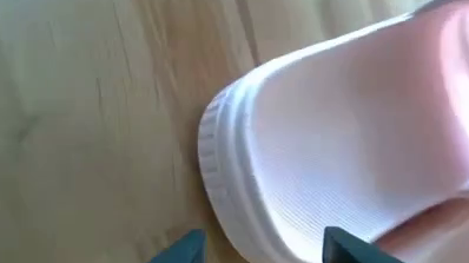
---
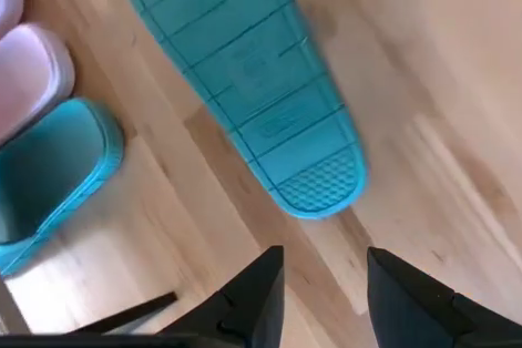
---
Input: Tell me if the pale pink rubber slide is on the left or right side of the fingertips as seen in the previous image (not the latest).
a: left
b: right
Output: b
